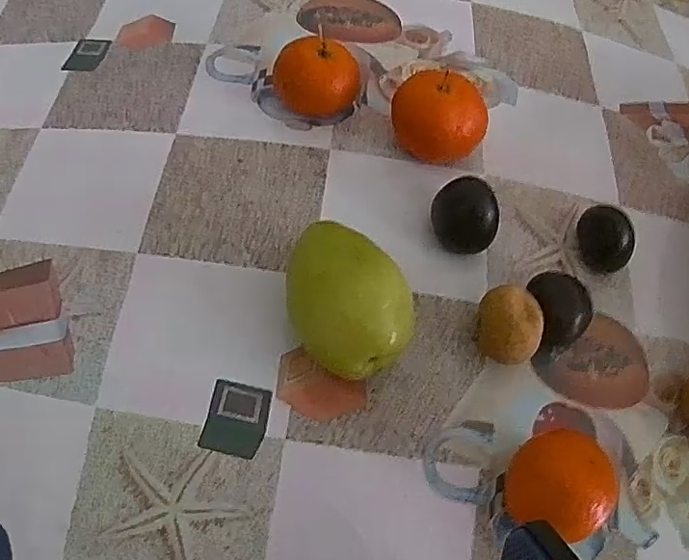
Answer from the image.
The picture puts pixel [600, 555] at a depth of 18.1 centimeters.
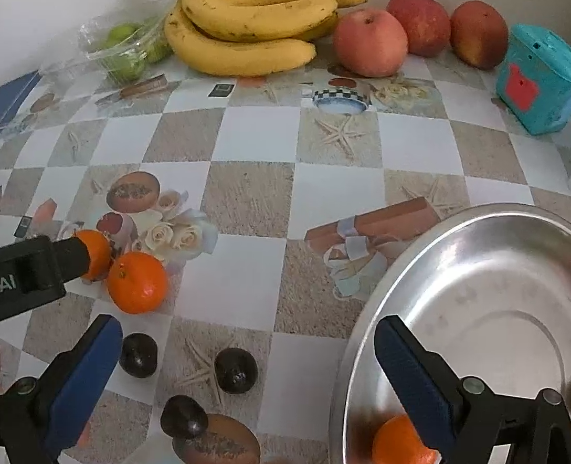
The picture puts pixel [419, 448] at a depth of 12.3 centimeters.
